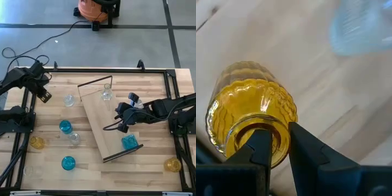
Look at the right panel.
**For the spot at pixel <346, 142> and the spot at pixel <278, 106>, how much farther from the camera is the first?**
14.1 centimetres

**If you measured from the camera, how much farther would the spot at pixel <327, 143> be than the yellow vase at <251, 119>?**
14.7 centimetres

**between the spot at pixel <229, 25> and the spot at pixel <244, 114> which is further from camera**
The spot at pixel <229, 25>

**What's the depth of the spot at pixel <346, 46> in this frame?**
22.3 centimetres

**Tell me the distance between the camera and the spot at pixel <306, 155>.**
7.2 centimetres

